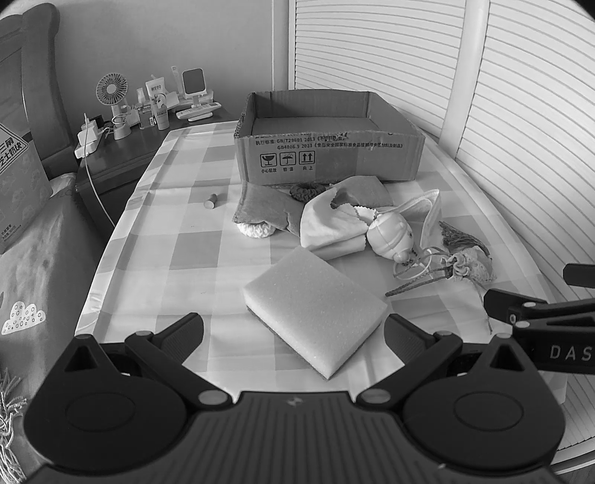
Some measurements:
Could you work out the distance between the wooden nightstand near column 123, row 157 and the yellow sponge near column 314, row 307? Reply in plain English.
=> The 3D distance between the wooden nightstand near column 123, row 157 and the yellow sponge near column 314, row 307 comes to 25.4 in.
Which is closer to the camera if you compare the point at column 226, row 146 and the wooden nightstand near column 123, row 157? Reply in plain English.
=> Weighing the point at column 226, row 146 against the wooden nightstand near column 123, row 157 for camera distance, the nearer is the point at column 226, row 146.
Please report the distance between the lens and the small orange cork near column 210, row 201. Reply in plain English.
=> The depth of the small orange cork near column 210, row 201 is 13.1 in.
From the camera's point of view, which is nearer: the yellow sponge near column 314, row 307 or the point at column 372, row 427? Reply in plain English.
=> Out of the yellow sponge near column 314, row 307 and the point at column 372, row 427, closest to the camera is the point at column 372, row 427.
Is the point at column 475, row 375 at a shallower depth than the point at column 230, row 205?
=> yes
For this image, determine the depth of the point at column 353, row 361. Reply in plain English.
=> The image puts the point at column 353, row 361 at a depth of 8.1 in.
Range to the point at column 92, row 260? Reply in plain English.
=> Looking through the camera, the point at column 92, row 260 is about 22.1 in away.
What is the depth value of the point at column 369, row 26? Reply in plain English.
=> In camera coordinates, the point at column 369, row 26 has a depth of 21.0 in.
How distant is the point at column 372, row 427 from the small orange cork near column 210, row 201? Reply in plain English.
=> Straight-line distance, the small orange cork near column 210, row 201 to the point at column 372, row 427: 12.8 in.
